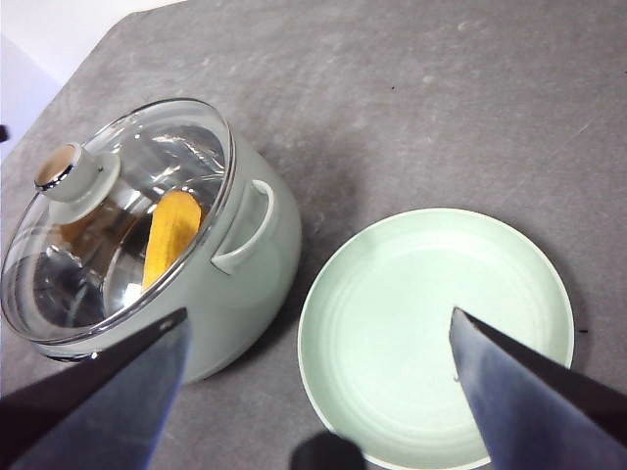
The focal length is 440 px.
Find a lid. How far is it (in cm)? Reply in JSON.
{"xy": [72, 268], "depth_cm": 41.9}
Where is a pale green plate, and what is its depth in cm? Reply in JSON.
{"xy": [375, 357], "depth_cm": 35.2}
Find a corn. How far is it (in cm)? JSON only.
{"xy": [174, 224], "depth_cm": 41.4}
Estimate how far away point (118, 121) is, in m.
0.427
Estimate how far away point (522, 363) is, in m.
0.096
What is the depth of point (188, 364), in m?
0.354
